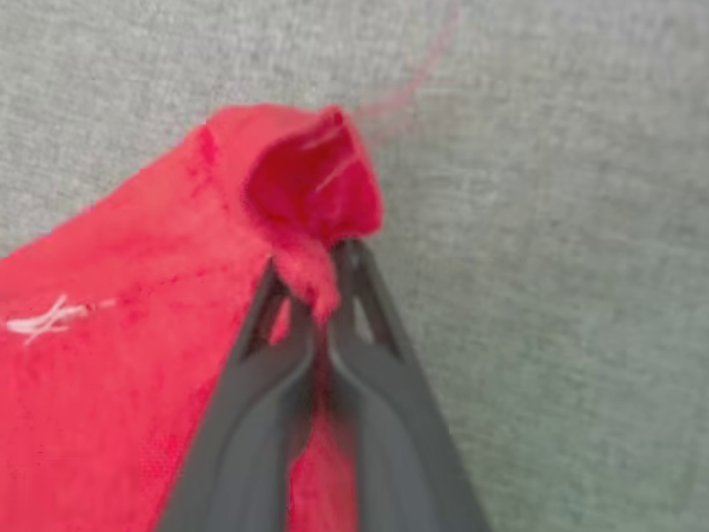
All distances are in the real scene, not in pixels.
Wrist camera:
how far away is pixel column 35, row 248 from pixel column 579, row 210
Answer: 0.108 m.
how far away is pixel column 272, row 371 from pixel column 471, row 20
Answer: 0.083 m.
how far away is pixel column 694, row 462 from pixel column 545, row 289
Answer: 0.038 m.
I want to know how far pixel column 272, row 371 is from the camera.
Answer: 0.080 m.
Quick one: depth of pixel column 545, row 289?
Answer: 0.123 m.
